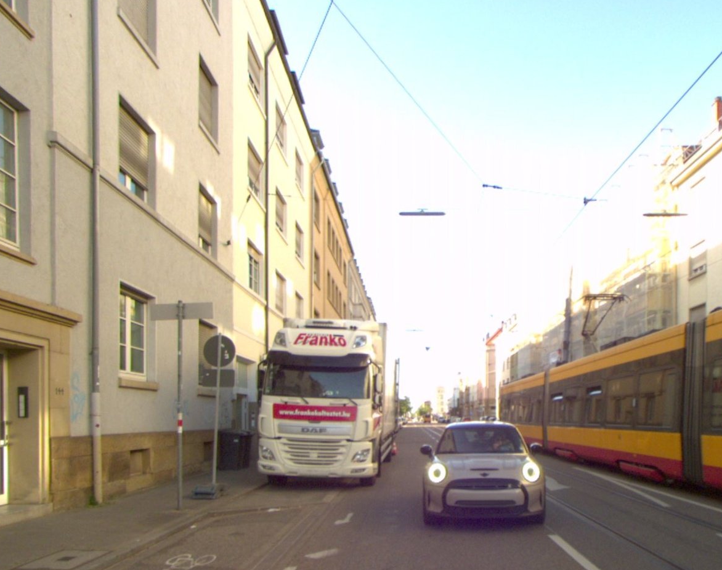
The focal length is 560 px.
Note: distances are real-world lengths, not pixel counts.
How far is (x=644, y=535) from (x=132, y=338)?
1024 centimetres

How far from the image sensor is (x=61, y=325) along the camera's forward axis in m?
8.97

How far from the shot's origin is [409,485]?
12.7 m

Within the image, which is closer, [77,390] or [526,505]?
[526,505]

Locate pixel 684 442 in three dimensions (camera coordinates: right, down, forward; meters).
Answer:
(5.89, 2.75, 9.18)

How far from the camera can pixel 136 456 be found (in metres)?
10.8

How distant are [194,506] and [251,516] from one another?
1.38m

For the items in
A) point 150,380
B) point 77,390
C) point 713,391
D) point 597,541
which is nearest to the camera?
point 597,541

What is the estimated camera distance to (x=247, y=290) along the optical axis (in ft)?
61.4

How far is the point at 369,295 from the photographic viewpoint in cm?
6533

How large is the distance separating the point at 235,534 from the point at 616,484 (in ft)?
28.7

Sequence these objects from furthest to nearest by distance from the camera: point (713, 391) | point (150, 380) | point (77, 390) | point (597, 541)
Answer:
point (150, 380), point (77, 390), point (713, 391), point (597, 541)

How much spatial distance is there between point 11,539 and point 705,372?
1065cm

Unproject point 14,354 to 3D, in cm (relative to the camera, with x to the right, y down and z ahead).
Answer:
(-451, 100, 813)

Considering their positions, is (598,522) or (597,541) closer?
(597,541)

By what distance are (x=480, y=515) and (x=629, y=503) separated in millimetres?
4278

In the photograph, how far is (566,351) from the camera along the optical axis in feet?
141

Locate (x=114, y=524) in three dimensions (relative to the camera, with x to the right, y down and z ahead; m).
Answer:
(-3.56, 3.48, 8.16)

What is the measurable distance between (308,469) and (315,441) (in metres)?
0.63

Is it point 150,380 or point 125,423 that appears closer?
point 125,423

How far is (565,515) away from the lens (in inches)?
322

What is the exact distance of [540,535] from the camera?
6.86 metres

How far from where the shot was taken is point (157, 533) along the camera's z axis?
7.53 meters
